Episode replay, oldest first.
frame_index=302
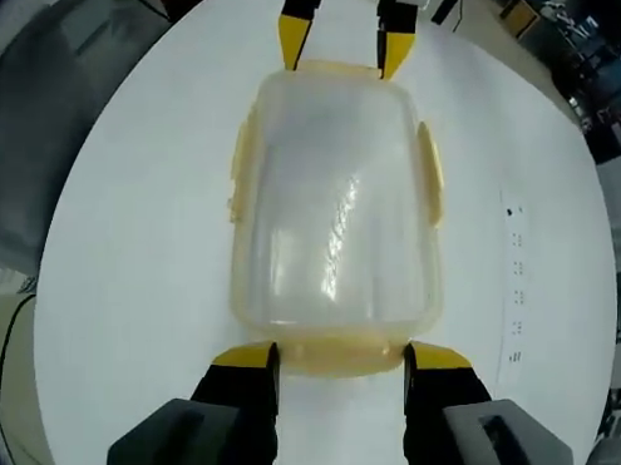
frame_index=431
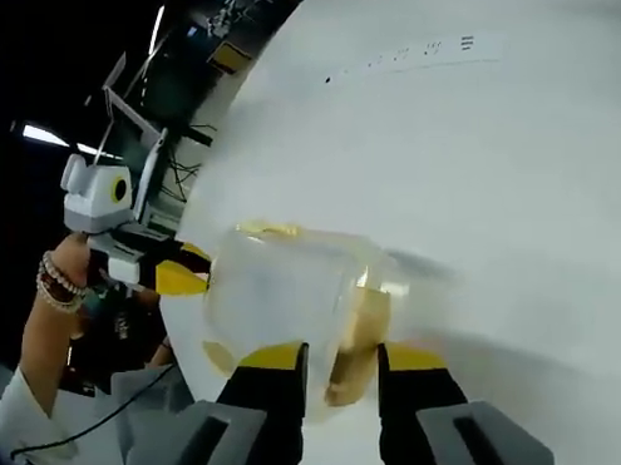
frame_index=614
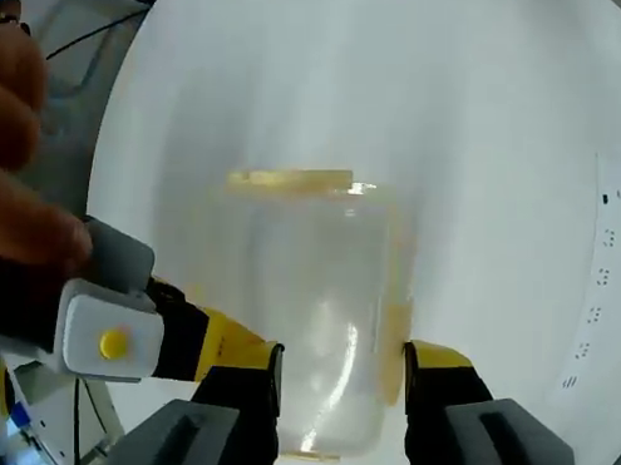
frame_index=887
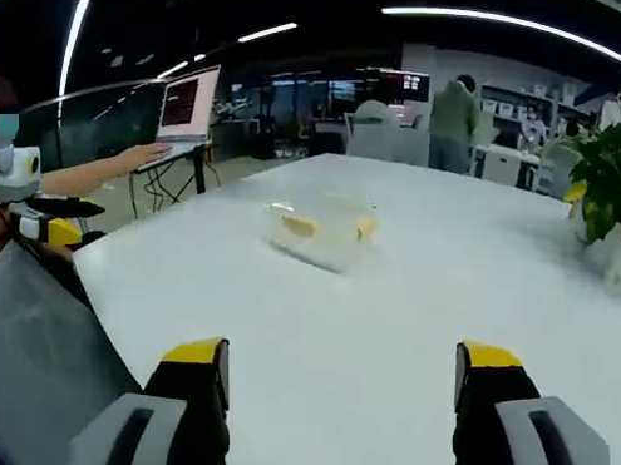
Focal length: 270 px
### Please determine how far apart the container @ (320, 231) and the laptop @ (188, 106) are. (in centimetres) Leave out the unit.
71.3

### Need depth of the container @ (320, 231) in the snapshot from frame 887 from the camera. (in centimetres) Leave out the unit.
40.5

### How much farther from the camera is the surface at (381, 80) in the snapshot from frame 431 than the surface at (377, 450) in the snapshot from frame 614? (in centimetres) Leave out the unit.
7.1

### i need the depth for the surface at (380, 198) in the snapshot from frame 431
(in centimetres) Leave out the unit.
22.3

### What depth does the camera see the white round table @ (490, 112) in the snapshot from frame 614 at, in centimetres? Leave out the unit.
16.6

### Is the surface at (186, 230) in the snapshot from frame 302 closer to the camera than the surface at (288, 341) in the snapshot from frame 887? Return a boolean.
true

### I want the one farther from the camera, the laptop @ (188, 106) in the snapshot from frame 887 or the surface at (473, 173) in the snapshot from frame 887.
surface at (473, 173) in the snapshot from frame 887

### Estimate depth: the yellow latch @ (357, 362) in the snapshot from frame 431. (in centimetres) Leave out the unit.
11.5

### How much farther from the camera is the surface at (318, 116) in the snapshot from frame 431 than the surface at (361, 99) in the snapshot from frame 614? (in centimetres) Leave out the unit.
15.6

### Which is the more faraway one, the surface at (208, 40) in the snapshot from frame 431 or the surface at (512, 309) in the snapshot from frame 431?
surface at (208, 40) in the snapshot from frame 431

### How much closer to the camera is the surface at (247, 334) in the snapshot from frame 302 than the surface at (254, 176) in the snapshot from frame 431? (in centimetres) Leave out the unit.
20.0

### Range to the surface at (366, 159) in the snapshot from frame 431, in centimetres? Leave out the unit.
25.0

